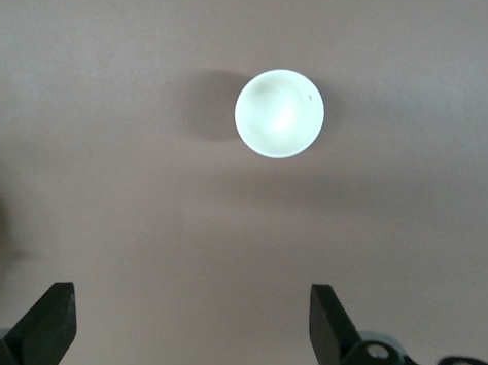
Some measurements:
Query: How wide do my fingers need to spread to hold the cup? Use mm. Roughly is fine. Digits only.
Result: 78
